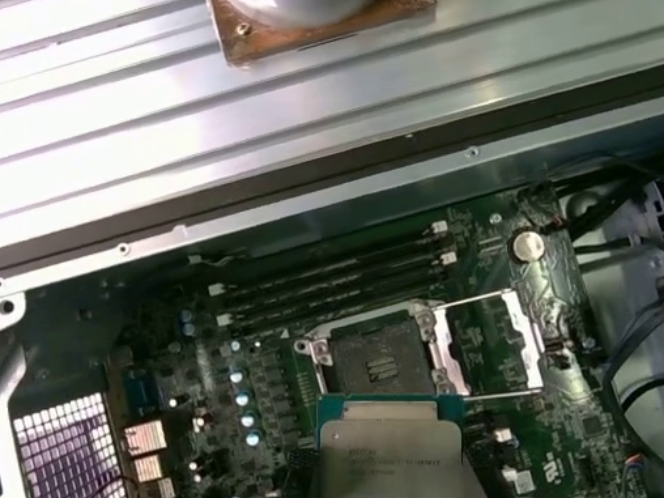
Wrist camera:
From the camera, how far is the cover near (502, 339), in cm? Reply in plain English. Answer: The cover near (502, 339) is at a depth of 33.1cm.
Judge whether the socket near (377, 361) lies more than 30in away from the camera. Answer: No.
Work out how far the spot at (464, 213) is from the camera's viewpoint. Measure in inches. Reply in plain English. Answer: In this image, the depth of the spot at (464, 213) is roughly 13.4in.
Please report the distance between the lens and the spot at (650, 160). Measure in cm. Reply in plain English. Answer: The camera sees the spot at (650, 160) at a depth of 32.7cm.
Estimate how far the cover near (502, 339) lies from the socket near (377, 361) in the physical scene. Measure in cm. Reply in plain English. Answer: Taking depth into account, the socket near (377, 361) and the cover near (502, 339) are 8.3cm apart.
